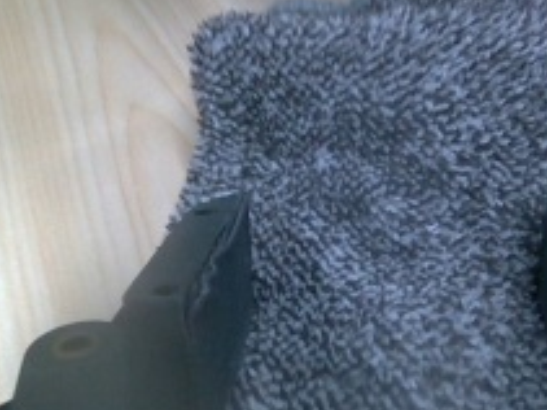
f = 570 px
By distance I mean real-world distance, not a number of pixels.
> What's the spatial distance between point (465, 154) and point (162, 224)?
around 7.5 cm
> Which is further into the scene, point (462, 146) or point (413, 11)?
point (413, 11)
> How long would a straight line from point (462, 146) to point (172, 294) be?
around 6.4 cm
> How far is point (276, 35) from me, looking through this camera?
around 12.5 cm
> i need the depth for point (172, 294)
around 7.0 cm
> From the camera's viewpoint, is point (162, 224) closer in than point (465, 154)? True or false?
false
